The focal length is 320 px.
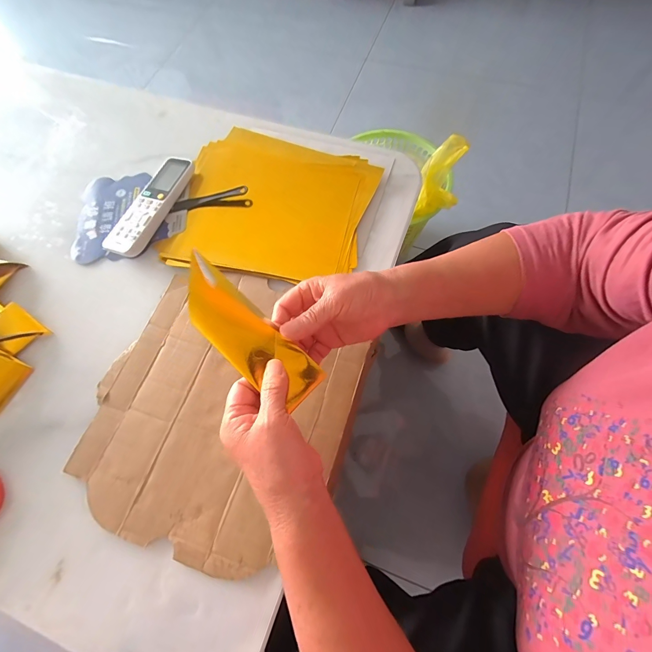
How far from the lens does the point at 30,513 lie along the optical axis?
1.100 ft

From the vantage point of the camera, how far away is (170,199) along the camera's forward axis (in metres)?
0.459

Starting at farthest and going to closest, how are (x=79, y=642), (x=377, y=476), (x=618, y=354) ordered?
(x=377, y=476)
(x=79, y=642)
(x=618, y=354)

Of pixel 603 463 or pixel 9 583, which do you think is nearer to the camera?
pixel 603 463

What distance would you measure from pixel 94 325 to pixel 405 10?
1.905m

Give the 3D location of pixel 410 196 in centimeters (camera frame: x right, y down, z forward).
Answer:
(12.5, -19.0, 46.8)

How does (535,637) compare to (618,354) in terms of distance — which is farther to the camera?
(618,354)

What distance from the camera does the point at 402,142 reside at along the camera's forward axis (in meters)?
0.785

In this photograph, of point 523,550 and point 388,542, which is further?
point 388,542

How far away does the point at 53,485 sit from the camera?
0.342 meters

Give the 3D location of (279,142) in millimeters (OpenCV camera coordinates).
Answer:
(-73, -288, 499)

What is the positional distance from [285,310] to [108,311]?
27.9 centimetres

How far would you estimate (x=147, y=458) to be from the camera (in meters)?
0.347

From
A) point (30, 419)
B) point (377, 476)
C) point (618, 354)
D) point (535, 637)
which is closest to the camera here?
point (535, 637)

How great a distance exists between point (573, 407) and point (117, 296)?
531 millimetres

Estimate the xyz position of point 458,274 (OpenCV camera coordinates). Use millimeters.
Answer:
(126, -49, 303)

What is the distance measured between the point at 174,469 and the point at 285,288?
0.242 m

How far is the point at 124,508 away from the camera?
328 mm

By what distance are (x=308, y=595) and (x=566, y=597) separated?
0.175 m

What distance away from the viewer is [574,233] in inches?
12.05

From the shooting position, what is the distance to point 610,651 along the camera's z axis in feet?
0.588

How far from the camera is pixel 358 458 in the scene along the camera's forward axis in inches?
56.09

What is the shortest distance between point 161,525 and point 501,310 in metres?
0.412
